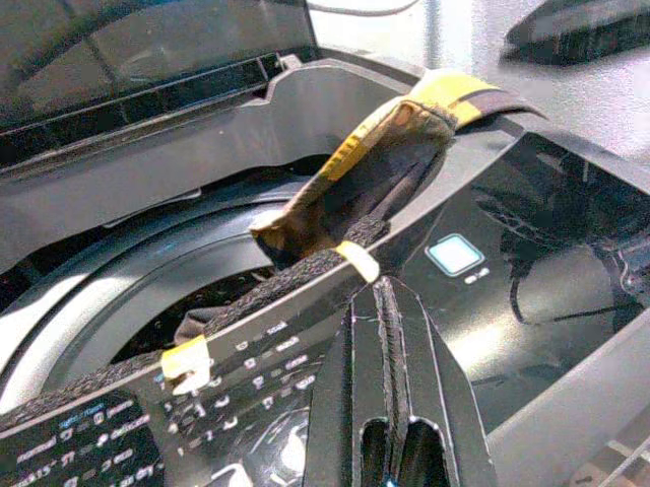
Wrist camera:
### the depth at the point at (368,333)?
88 mm

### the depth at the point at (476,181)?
202 mm

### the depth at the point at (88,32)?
345 mm

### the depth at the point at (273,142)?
425 mm

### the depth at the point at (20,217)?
366 mm

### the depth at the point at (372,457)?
70 mm

